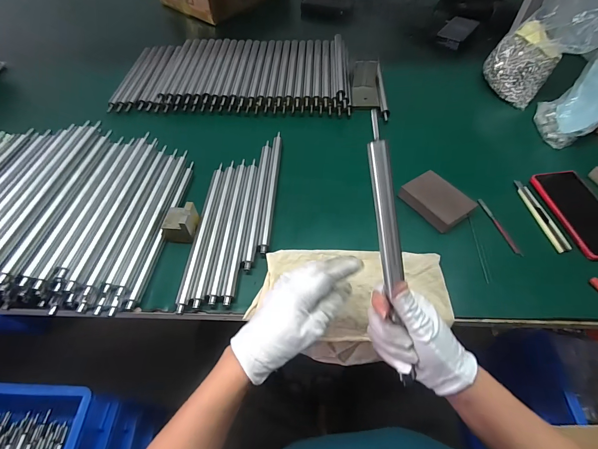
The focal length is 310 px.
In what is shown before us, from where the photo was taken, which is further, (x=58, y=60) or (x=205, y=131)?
(x=58, y=60)

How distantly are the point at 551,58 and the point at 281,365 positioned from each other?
721 millimetres

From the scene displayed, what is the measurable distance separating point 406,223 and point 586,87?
0.40m

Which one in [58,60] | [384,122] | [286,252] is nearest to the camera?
[286,252]

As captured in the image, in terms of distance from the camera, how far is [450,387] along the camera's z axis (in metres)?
0.30

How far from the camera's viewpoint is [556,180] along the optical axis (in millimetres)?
619

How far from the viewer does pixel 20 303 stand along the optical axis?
412 mm

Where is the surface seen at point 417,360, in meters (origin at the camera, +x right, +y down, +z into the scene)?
(0.115, 0.131, 0.296)

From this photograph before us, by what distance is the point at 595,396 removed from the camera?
23.08 inches

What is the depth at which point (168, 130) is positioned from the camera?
683mm

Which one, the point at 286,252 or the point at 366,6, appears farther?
the point at 366,6

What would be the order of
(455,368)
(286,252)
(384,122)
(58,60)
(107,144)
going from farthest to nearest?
(58,60) > (384,122) > (107,144) > (286,252) > (455,368)

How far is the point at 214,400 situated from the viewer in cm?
30.1

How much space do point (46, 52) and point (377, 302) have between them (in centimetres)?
108.8

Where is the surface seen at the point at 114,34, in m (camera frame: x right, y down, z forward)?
(-0.559, -0.574, 0.930)

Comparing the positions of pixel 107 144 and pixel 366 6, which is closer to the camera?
pixel 107 144

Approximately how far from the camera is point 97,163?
1.596 feet

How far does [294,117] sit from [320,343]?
45.8 cm

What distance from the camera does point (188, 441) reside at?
289mm

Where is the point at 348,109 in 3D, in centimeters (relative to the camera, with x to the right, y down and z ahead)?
(10.2, -23.7, 63.6)

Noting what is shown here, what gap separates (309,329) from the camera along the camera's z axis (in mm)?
306

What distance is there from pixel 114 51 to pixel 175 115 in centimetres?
50.4

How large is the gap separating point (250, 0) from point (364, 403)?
1.08 metres
